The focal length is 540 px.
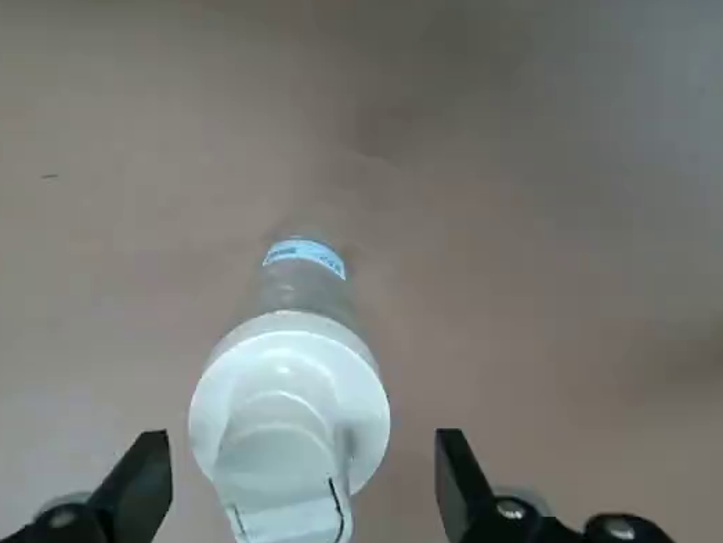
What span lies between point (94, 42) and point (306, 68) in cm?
13.6

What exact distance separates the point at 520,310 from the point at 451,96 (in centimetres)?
15.8

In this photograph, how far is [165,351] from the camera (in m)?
0.375

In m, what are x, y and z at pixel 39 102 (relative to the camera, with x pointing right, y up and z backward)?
(-0.209, 0.109, -0.331)

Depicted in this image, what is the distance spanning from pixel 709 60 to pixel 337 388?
362 mm

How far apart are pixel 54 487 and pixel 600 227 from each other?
44.0 cm

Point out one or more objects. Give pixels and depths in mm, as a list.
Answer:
- white flip cap (290,429): 120 mm

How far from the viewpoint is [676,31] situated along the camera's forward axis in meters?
0.356

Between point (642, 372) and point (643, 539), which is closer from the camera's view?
point (643, 539)

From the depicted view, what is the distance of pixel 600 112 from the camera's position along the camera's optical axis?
0.363 metres

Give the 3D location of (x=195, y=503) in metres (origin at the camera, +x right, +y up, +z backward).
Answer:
(-0.125, -0.175, -0.403)

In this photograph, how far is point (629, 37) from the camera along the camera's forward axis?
1.163 feet

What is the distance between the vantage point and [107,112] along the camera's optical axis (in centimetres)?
33.6

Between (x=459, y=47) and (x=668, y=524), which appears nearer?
(x=459, y=47)

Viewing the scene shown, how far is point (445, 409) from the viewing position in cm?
40.2

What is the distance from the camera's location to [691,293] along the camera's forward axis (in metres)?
0.398

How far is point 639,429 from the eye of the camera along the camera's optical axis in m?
0.419
